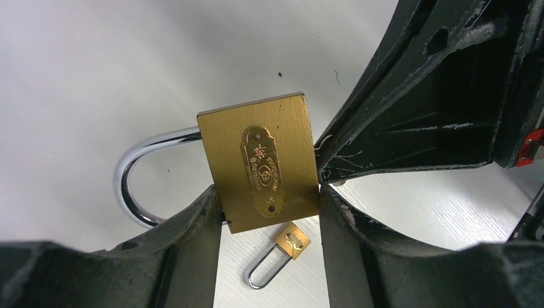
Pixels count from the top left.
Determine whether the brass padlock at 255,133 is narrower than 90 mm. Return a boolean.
True

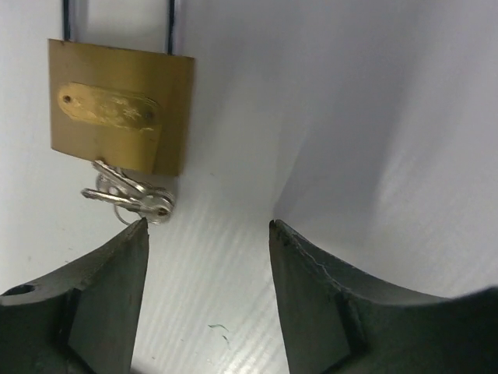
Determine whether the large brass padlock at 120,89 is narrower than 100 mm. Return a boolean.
True

